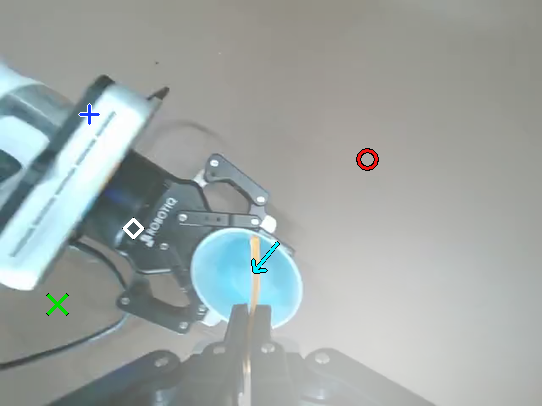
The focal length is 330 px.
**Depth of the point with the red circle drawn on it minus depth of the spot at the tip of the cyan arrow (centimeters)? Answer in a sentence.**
It's 18.0 cm deeper.

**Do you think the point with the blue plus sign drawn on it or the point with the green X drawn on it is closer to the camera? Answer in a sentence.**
The point with the blue plus sign drawn on it.

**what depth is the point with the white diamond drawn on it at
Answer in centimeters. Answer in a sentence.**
The depth is 23.3 cm.

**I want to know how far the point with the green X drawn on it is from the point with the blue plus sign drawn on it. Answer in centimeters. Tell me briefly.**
Around 24.8 cm, point to point.

